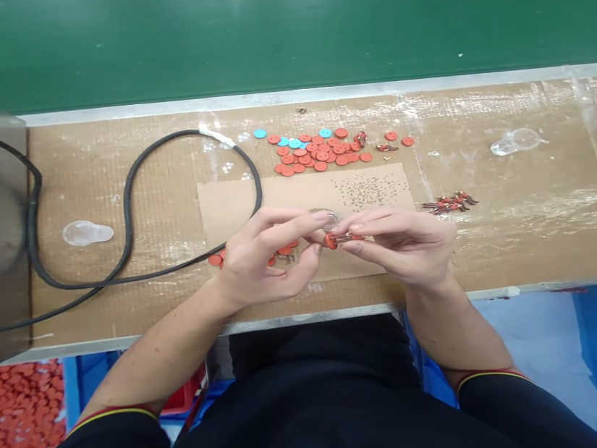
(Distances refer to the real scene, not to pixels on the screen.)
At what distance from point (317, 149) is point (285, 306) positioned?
280 millimetres

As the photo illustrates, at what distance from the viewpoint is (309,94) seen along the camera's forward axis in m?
0.332

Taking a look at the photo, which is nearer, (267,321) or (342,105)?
(267,321)

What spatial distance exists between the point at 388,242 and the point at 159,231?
28.2 centimetres

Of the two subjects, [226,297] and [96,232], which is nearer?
[226,297]

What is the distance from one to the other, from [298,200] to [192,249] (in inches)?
6.52

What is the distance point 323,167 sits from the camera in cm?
31.3

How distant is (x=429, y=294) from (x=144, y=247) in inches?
13.43

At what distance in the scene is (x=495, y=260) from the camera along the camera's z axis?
0.330m

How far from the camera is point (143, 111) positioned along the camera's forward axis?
1.004 ft

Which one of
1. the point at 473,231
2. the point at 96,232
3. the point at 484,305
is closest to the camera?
the point at 96,232

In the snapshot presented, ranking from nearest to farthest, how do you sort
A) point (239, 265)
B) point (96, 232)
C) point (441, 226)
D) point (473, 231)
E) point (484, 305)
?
1. point (239, 265)
2. point (441, 226)
3. point (96, 232)
4. point (473, 231)
5. point (484, 305)

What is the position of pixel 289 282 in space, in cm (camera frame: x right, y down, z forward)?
(-0.8, 6.1, 18.1)

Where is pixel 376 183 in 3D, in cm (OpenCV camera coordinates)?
(10.7, -7.6, 32.0)

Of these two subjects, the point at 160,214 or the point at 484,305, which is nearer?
the point at 160,214

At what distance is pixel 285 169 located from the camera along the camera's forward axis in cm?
31.0

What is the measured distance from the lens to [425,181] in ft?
1.082

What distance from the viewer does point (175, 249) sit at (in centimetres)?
29.2

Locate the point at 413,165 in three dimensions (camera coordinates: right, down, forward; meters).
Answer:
(0.163, -0.111, 0.332)

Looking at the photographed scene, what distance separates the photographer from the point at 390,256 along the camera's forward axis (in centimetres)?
18.3

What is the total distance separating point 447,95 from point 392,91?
0.083m

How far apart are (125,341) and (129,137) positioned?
354 mm

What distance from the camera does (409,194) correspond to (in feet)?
1.063
